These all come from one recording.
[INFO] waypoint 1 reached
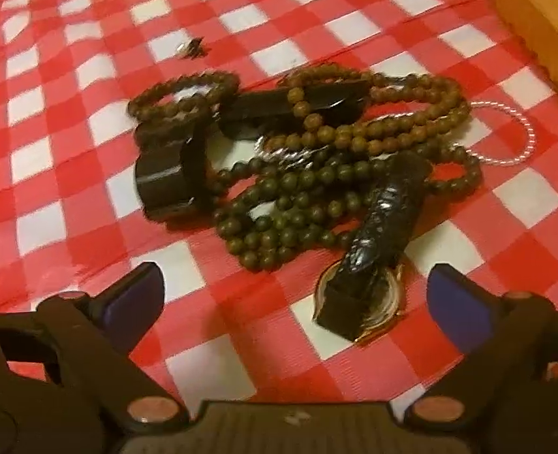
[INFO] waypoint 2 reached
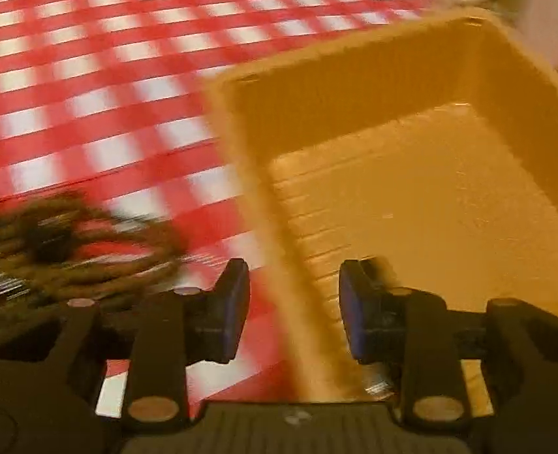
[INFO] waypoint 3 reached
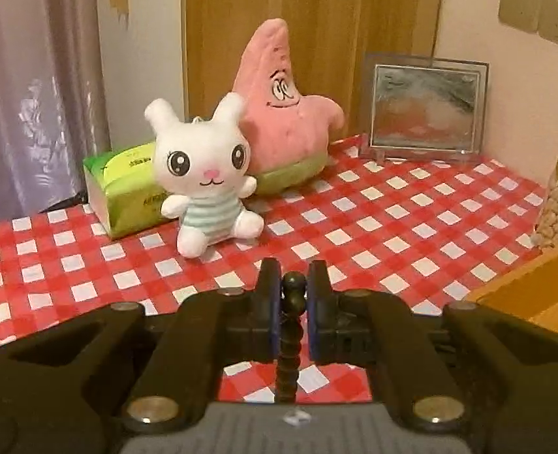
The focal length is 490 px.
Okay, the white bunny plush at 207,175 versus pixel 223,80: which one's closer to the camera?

white bunny plush at 207,175

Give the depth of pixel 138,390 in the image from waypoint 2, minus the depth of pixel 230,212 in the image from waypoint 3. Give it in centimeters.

-52.2

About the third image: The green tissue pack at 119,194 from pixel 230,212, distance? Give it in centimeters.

13.8

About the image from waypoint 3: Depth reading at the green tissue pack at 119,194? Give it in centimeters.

57.2

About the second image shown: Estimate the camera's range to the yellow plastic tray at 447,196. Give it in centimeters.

30.7

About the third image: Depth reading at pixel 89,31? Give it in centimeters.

125.4

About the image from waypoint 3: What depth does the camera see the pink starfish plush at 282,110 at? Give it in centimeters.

63.9

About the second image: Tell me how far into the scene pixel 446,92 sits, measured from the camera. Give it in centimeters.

34.8

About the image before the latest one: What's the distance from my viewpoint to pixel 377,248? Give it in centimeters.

28.7

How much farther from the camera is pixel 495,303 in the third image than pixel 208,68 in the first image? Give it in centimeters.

19.0

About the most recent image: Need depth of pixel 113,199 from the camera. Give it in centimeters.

56.9

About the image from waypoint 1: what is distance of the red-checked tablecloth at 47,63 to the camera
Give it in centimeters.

30.2

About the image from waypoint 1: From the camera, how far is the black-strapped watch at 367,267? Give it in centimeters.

16.7

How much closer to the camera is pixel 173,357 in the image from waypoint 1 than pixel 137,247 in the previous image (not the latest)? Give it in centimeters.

8.2

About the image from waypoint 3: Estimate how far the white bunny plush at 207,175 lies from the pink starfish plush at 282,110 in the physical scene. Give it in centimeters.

15.6

